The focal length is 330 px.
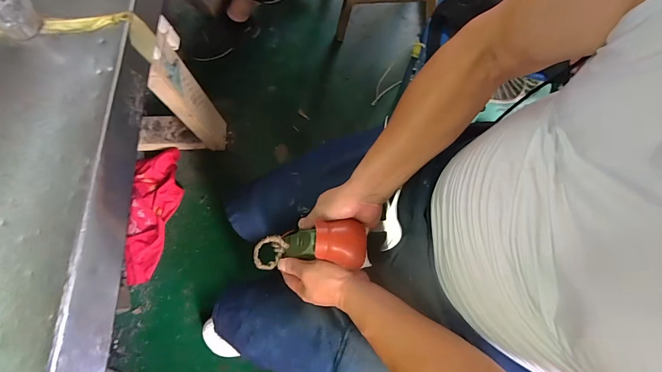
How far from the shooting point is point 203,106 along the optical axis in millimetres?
903

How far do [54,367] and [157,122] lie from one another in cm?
88.7

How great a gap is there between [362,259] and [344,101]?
83.2 centimetres

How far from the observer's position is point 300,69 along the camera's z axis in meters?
1.21

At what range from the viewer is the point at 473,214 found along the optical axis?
33.2cm

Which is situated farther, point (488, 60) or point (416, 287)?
point (416, 287)

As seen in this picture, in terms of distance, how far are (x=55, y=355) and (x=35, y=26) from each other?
1.292ft

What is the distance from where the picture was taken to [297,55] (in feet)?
4.01

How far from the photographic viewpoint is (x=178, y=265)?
101.3 cm

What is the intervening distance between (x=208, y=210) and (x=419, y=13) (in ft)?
3.48

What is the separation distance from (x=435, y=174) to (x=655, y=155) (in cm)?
25.3

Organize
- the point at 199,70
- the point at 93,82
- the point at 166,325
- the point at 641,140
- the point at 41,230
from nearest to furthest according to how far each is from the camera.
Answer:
the point at 641,140 → the point at 41,230 → the point at 93,82 → the point at 166,325 → the point at 199,70

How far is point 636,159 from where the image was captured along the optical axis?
0.21m

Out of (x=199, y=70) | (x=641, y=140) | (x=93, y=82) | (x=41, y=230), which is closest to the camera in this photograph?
(x=641, y=140)

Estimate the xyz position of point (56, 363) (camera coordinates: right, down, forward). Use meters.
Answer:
(-0.253, 0.163, 0.302)

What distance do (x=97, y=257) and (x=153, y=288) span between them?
74.9cm

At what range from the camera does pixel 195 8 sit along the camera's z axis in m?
1.27

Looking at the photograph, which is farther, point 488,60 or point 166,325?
point 166,325

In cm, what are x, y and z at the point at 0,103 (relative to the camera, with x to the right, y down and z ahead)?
(-39.8, -9.9, 39.5)

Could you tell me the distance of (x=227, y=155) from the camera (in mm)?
1096

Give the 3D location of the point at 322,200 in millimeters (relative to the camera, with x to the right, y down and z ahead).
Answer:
(-12, 21, 460)

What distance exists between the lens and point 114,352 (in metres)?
0.95

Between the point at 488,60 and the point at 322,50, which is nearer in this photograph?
the point at 488,60
